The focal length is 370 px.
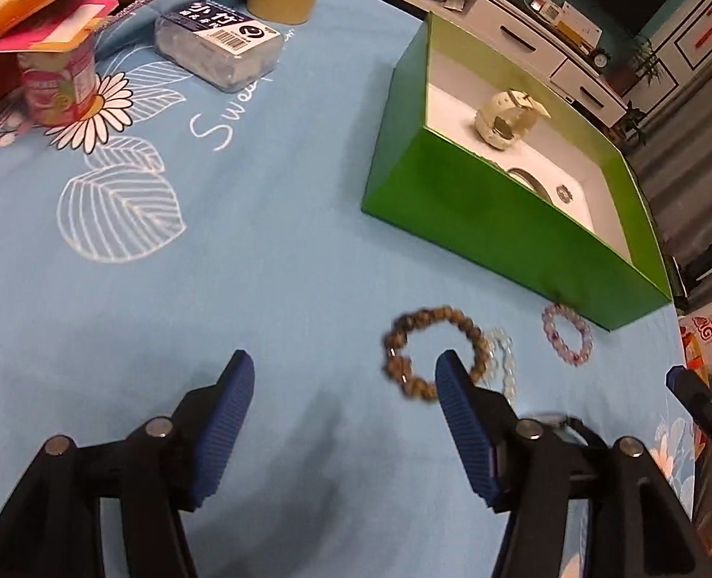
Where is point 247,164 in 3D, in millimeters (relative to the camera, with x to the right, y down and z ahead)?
(-63, -72, 200)

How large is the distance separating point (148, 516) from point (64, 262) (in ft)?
0.469

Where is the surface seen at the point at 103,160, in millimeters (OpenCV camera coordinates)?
(-140, -69, 161)

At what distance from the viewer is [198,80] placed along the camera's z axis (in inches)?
8.32

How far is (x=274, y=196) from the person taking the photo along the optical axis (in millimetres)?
199

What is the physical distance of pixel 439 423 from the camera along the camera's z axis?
0.185 meters

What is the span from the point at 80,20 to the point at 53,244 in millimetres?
125

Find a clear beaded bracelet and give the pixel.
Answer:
(504,362)

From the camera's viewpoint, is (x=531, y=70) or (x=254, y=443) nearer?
(x=254, y=443)

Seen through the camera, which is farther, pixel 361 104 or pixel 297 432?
pixel 361 104

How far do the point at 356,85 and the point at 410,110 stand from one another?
0.380 ft

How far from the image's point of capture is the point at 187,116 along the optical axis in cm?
19.5

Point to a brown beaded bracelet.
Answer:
[430, 352]

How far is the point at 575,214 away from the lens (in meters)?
0.347

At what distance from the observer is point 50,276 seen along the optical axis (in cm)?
12.9

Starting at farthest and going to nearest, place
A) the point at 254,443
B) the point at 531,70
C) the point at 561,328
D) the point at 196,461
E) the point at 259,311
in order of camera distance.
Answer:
the point at 531,70, the point at 561,328, the point at 259,311, the point at 254,443, the point at 196,461

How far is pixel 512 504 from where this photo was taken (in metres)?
0.067

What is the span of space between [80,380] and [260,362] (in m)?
0.084

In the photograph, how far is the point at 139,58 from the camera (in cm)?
19.4
